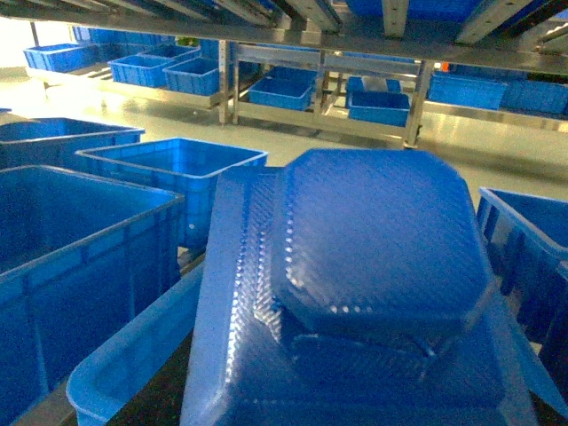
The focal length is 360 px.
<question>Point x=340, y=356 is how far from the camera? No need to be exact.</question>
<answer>0.07 m.</answer>
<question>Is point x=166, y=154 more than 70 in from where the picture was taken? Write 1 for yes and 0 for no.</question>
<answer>0</answer>
